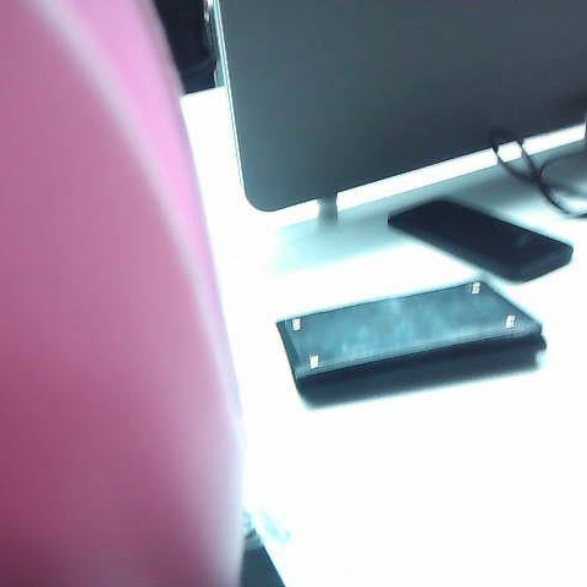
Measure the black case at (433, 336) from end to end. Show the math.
Physical size ≈ 17.2 cm
Opposite edges: (290, 364), (530, 318)
Apparent size = √((530 - 290)² + (364 - 318)²) = 244 px
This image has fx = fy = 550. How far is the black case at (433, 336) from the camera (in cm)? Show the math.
Distance from the camera = focal length · physical size / apparent size = 550 · 17.2 / 244 = 38.8 cm
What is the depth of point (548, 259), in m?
0.484
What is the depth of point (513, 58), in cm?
63.7
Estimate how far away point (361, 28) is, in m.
0.559
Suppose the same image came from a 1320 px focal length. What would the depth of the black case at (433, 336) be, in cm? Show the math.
Distance from the camera = focal length · physical size / apparent size = 1320 · 17.2 / 244 = 93.0 cm
